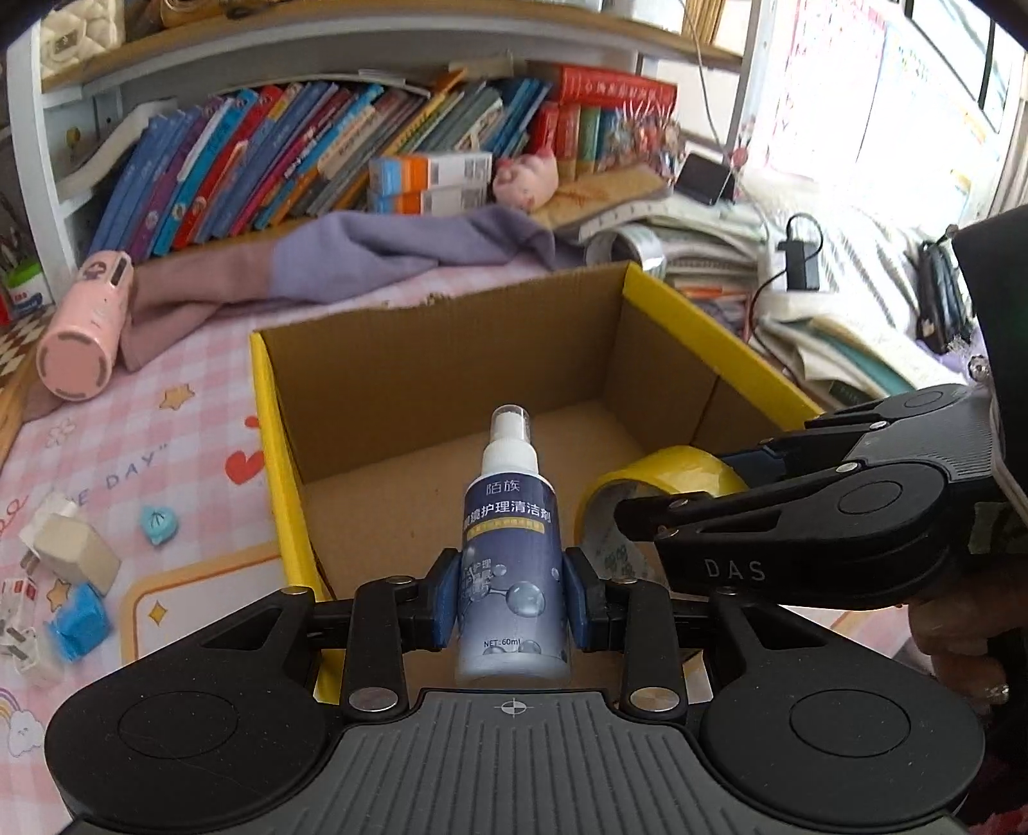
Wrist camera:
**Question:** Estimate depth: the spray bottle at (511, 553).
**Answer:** 13.2 centimeters

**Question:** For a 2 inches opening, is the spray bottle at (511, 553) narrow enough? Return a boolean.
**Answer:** true

